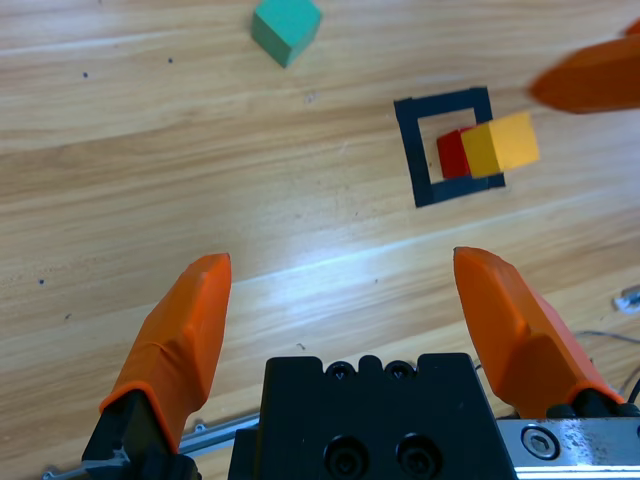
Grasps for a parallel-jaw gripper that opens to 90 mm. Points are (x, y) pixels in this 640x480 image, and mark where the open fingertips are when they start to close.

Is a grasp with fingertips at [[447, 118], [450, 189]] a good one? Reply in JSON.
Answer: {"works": false, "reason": "slips"}

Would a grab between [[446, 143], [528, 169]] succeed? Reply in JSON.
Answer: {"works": true}

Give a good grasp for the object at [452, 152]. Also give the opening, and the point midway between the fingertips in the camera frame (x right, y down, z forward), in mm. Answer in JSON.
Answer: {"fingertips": [[479, 100], [499, 197]], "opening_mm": 85, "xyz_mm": [146, -80, 336]}

